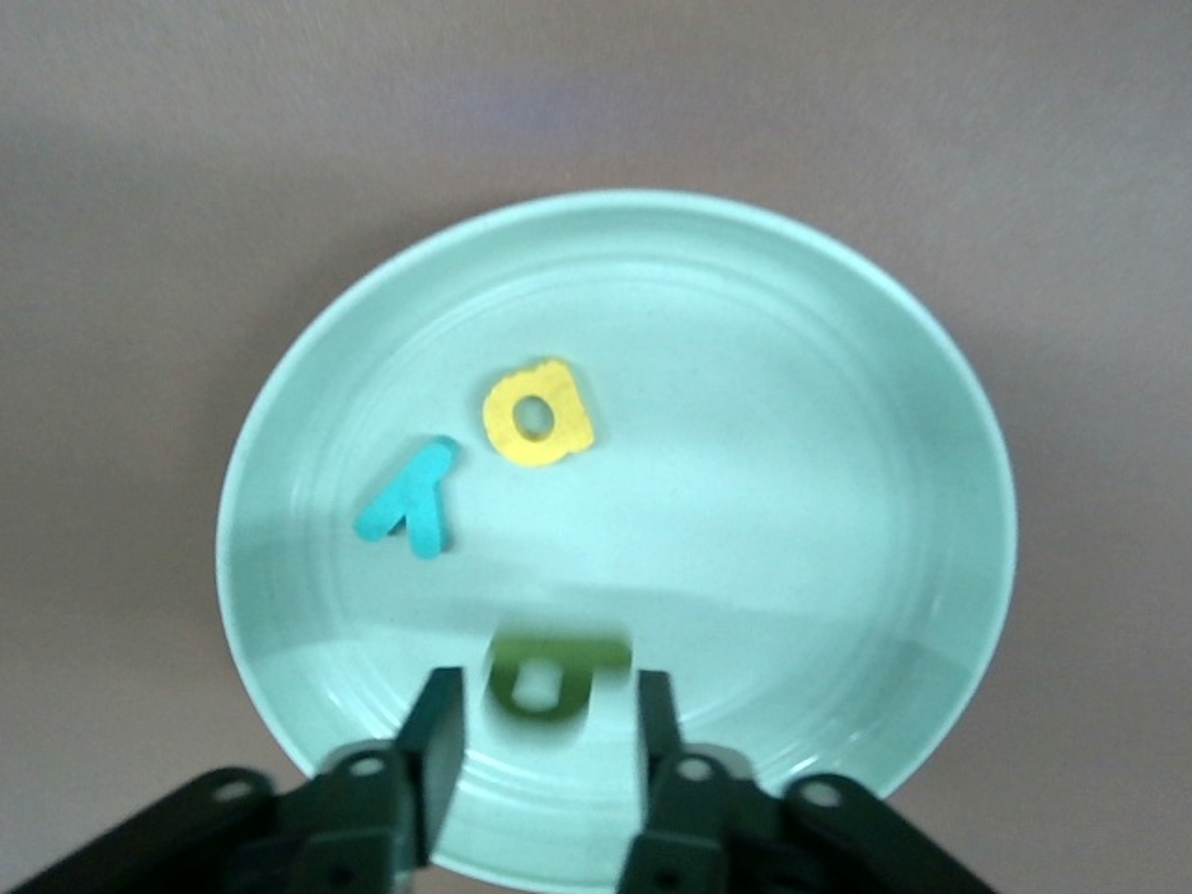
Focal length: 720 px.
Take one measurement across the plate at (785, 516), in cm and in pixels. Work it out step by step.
True size ≈ 19.3 cm
Opposite edges: (237, 661), (984, 399)
Size in pixels = sqrt((984 - 237)^2 + (661 - 399)^2) = 792 px
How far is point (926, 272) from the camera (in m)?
0.182
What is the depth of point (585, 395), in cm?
18.4
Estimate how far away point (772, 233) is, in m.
0.154
